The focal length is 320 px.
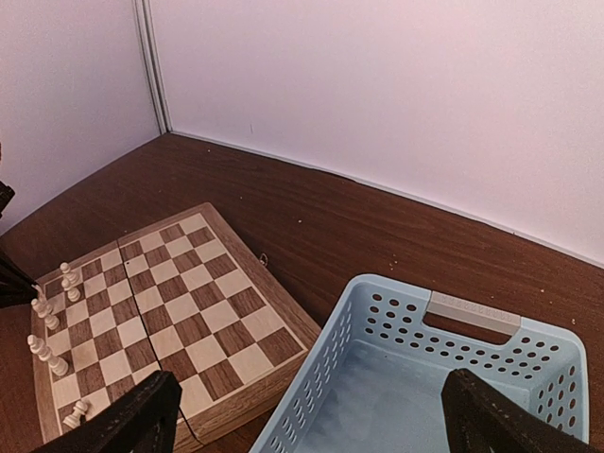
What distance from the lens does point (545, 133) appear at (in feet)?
1.097

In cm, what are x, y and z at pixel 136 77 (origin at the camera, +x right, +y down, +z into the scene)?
(-41.2, -36.9, 66.5)

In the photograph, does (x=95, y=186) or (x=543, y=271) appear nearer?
(x=543, y=271)

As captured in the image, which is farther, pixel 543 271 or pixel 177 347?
pixel 543 271

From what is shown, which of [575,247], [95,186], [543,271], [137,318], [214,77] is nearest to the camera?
[137,318]

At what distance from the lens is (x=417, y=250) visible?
0.391 m

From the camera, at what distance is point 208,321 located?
0.290 m

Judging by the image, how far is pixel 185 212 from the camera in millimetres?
429

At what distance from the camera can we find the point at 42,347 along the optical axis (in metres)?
0.208

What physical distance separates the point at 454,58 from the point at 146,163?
598mm

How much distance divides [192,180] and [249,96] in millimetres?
199

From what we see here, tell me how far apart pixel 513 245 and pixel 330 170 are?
1.118ft

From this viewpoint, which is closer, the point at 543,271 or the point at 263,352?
the point at 263,352

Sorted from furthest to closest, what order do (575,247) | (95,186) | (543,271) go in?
(95,186), (575,247), (543,271)

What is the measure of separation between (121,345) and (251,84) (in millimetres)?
498

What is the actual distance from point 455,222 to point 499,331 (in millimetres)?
242

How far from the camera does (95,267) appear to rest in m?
0.346

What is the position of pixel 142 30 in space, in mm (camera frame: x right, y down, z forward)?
(-390, -473, 612)

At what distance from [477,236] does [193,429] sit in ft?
1.358

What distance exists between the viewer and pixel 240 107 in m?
0.615

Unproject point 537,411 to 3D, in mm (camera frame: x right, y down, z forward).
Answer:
(205, 163, 195)

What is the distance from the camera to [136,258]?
1.173 ft

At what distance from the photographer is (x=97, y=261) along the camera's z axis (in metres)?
0.354
